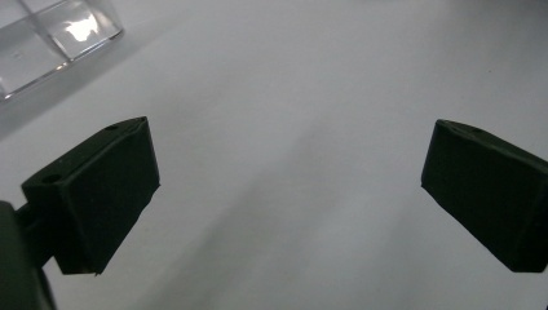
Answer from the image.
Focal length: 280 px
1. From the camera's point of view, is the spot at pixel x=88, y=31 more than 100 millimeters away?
yep
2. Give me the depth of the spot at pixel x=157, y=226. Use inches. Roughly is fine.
6 inches
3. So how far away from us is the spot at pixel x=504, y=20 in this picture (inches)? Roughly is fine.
9 inches
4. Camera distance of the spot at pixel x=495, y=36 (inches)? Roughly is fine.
9 inches
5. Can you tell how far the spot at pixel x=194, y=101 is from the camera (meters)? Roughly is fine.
0.18 meters
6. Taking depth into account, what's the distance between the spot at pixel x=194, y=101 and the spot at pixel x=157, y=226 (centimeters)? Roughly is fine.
8 centimeters
